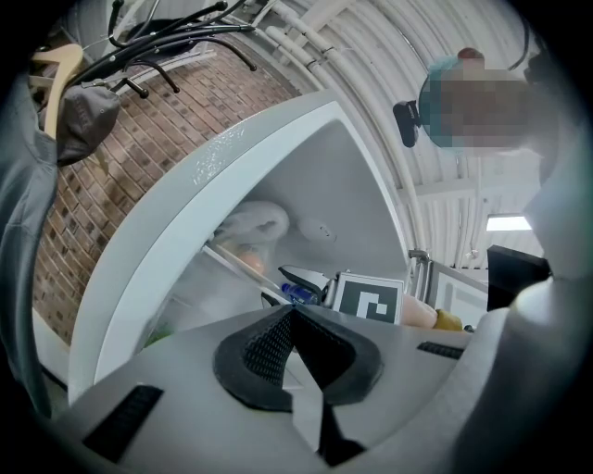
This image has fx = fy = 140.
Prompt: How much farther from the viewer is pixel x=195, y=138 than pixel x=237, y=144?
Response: 40.6 cm

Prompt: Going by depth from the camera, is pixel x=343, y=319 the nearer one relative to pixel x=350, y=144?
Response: Yes

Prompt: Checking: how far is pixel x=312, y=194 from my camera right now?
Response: 29.1 cm

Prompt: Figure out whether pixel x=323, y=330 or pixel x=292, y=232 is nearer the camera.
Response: Pixel x=323, y=330

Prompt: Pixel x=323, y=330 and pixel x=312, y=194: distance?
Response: 26.2 cm

